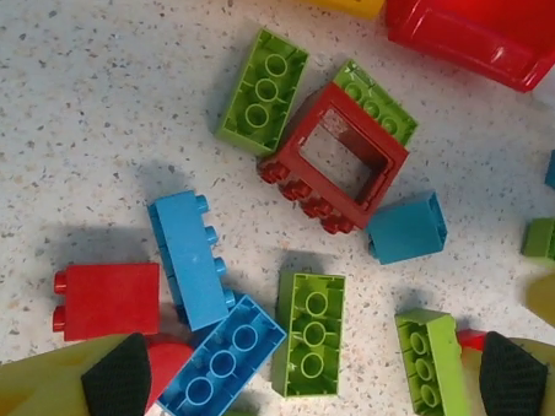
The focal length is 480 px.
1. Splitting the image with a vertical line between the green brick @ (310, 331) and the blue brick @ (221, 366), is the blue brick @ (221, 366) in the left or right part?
left
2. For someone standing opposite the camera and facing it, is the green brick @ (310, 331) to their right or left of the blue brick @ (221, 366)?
left
